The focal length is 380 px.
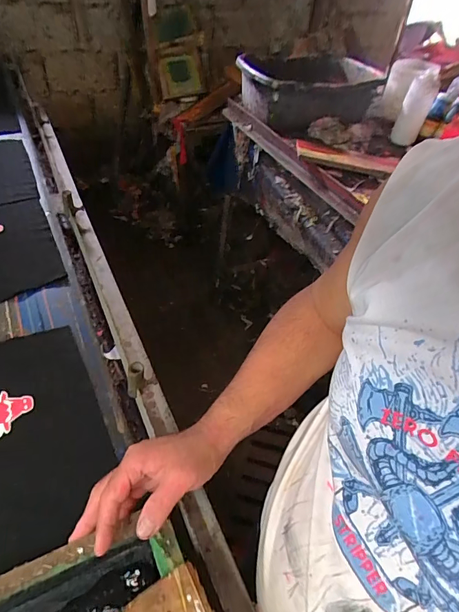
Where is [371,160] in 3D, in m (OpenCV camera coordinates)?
(0.408, -0.418, 1.108)

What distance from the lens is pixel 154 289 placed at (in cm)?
186.9

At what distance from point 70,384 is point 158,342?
1280 mm

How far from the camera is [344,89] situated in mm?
1173

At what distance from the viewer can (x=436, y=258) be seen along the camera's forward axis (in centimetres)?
26.4

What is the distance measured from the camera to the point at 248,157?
1.309m

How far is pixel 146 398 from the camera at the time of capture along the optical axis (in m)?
0.578

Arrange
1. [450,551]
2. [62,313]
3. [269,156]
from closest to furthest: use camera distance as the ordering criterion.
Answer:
[450,551] → [62,313] → [269,156]

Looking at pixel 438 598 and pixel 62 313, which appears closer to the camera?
pixel 438 598

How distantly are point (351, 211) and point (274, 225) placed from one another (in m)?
0.399

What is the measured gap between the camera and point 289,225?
1195mm

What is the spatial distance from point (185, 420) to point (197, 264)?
0.737 meters

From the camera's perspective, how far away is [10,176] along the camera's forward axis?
3.117 feet

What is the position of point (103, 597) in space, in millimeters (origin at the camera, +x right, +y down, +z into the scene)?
(-129, 297, 391)

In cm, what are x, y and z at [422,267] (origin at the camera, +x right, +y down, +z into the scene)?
(13.6, -2.7, 27.1)

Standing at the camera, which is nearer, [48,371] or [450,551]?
[450,551]

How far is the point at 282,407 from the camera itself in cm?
47.6

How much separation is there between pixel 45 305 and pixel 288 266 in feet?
5.004

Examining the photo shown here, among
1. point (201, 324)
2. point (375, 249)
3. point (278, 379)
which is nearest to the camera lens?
point (375, 249)

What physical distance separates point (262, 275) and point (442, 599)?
5.837ft

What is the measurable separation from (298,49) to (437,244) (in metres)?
1.900

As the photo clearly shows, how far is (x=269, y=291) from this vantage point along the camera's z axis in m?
2.027

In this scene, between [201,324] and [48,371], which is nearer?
[48,371]
